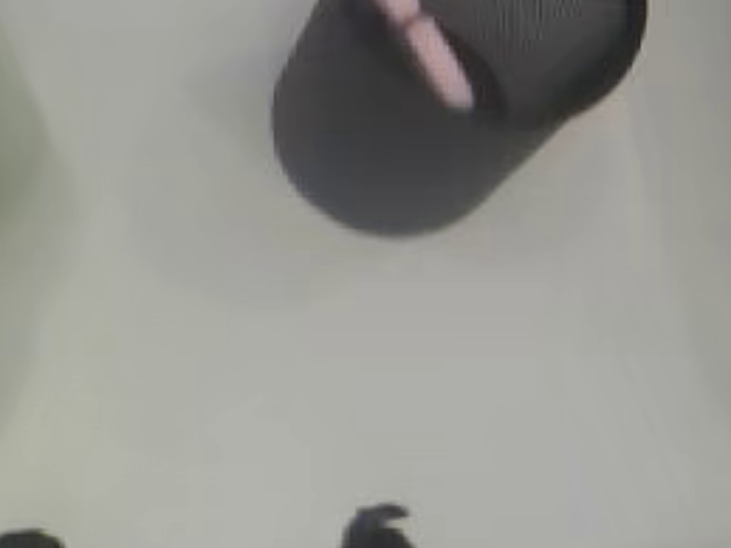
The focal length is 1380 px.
[INFO] the point at (235, 131) range from camera: 45 centimeters
[INFO] the point at (337, 326) → the point at (283, 72) length: 9 centimeters
[INFO] lens-to-point at (55, 9) distance: 45 centimeters
[INFO] point-to-point distance the point at (162, 66)–the point at (55, 9): 4 centimeters
[INFO] the point at (283, 72) z distance from camera: 45 centimeters
[INFO] the point at (162, 66) camera range: 45 centimeters
